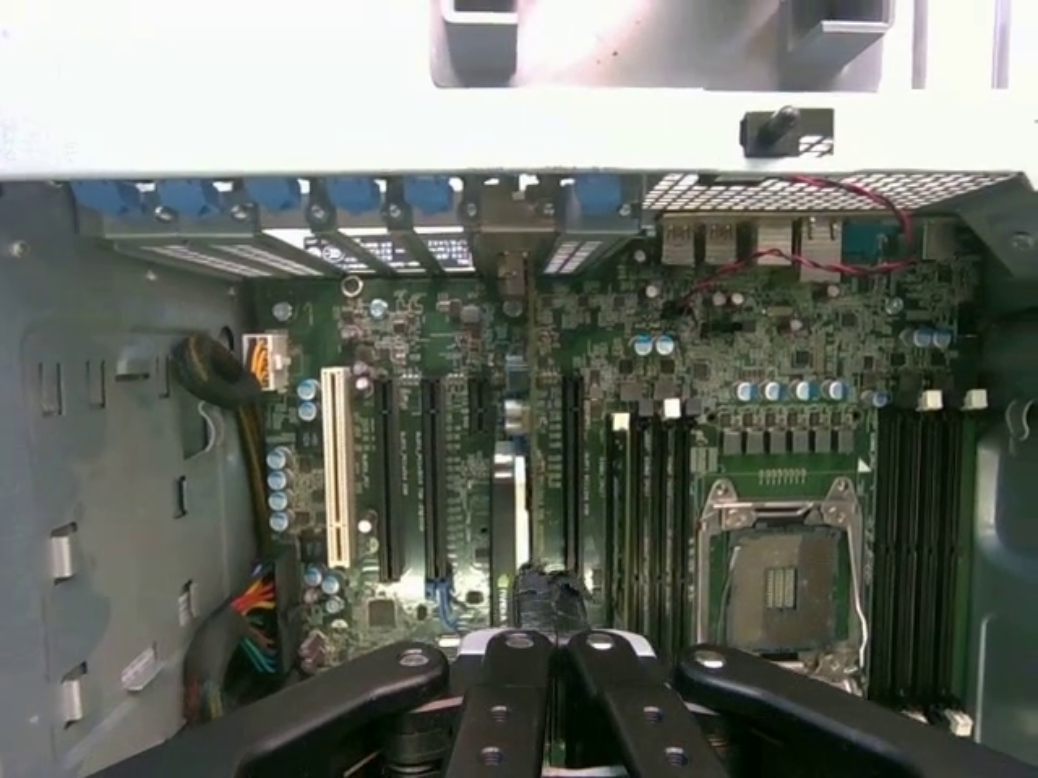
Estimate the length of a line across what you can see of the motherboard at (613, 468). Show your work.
True span: about 29.9 cm
Opposite edges: (267, 483), (938, 454)
Span in the image = sqrt((938 - 267)^2 + (483 - 454)^2) = 672 px
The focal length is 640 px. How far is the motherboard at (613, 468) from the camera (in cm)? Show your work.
Depth = focal length * true span / span in the image = 640 * 29.9 / 672 = 28.5 cm
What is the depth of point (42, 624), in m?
0.156
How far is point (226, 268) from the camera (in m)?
0.234
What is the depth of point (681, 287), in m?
0.280
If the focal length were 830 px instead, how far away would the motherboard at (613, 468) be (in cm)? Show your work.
Depth = focal length * true span / span in the image = 830 * 29.9 / 672 = 36.9 cm
